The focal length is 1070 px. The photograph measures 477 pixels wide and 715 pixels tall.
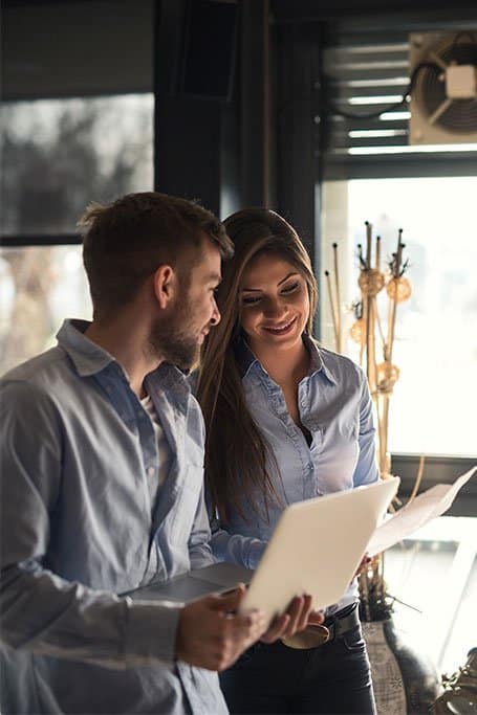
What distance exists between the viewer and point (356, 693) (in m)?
2.14

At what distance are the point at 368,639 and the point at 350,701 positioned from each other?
85 centimetres

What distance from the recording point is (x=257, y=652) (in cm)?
212

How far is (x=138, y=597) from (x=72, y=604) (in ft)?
0.59

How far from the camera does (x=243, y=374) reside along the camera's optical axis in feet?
7.42

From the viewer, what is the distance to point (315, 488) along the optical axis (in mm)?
2199

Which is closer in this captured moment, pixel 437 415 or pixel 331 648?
pixel 331 648

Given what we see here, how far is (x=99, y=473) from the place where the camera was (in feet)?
5.31

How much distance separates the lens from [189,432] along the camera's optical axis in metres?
1.90

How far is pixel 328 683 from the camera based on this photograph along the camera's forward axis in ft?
6.97

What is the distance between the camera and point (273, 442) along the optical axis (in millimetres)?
2203

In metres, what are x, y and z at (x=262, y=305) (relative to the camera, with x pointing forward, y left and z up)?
(2.17, -0.05, 0.11)

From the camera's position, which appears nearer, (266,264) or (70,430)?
(70,430)

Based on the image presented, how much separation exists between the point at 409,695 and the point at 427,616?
365 millimetres

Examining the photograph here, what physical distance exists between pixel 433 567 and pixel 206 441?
4.30 ft

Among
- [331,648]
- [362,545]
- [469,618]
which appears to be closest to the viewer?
[362,545]

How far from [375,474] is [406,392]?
94 centimetres

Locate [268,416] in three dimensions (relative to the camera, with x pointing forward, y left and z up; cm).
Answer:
(223, -6, -12)

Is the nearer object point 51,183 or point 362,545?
point 362,545

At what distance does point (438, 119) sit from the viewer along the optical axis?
3.23 meters

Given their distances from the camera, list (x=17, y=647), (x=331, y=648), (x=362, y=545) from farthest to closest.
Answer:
(x=331, y=648) > (x=362, y=545) > (x=17, y=647)

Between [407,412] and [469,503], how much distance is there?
33 cm

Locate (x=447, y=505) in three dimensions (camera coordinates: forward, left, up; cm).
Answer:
(211, -41, -29)
